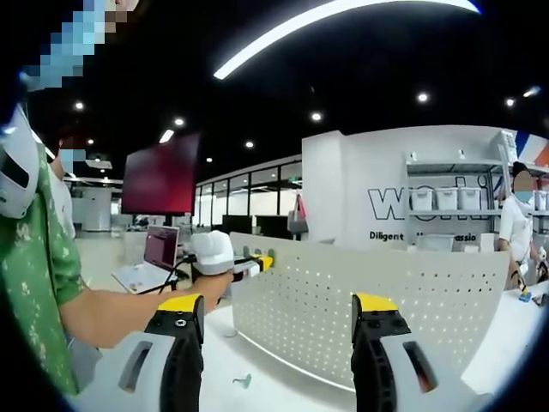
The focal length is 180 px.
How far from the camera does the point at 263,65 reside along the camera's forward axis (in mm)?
1827

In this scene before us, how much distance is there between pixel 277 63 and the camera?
1.779 m

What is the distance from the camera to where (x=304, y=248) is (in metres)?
0.374

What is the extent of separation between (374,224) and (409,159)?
112.2 cm

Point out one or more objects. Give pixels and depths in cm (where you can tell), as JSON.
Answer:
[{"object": "red screen", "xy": [163, 176], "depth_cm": 69.2}, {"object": "laptop", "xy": [154, 257], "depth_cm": 80.1}, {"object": "plate", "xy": [343, 300], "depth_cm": 30.6}, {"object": "green sleeve", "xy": [65, 273]}, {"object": "small green hook", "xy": [245, 381]}]

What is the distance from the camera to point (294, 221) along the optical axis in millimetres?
2831

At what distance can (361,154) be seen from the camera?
8.347ft

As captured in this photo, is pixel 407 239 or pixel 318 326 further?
pixel 407 239

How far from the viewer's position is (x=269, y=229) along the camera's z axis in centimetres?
404.1

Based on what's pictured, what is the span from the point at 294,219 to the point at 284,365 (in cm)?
251.2

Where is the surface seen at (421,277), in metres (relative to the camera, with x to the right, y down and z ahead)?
(0.235, 0.106, 0.212)

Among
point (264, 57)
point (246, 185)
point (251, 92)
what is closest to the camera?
point (264, 57)

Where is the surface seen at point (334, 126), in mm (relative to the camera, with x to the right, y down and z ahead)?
(1029, -1541, 2880)

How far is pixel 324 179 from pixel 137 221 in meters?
4.437

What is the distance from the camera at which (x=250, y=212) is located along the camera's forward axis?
15.922 ft

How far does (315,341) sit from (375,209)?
97.73 inches

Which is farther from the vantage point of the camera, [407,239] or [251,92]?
[251,92]

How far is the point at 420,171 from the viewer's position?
5.696ft
